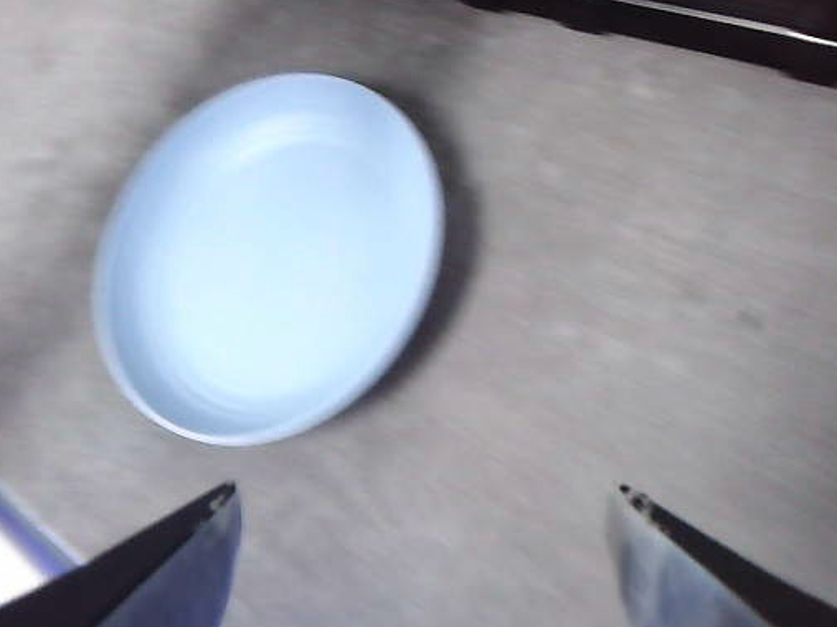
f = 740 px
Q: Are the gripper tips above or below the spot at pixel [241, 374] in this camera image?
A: below
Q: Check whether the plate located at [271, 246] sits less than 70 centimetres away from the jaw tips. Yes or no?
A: yes
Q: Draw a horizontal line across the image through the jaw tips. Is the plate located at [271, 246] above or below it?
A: above
